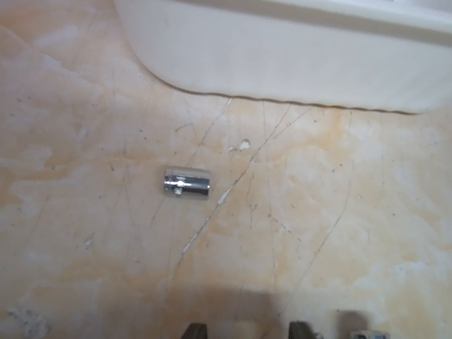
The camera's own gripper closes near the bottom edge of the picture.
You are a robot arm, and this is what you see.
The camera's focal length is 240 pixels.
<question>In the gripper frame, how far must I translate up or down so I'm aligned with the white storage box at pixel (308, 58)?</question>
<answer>9.3 centimetres up</answer>
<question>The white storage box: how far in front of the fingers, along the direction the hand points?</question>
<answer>approximately 6.2 centimetres</answer>
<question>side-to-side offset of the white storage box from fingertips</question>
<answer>2.8 centimetres to the right</answer>
